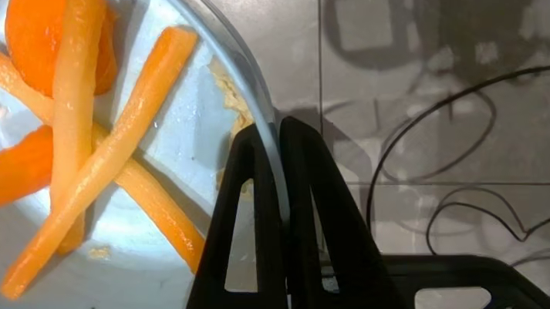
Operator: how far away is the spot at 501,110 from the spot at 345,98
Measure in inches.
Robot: 8.0 inches
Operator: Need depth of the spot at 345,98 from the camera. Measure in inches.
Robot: 27.5 inches
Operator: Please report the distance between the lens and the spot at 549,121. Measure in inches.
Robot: 26.9 inches
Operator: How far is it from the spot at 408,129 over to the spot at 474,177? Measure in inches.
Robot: 4.7 inches
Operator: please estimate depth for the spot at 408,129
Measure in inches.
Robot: 27.8 inches
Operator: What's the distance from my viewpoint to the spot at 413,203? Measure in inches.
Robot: 29.3 inches
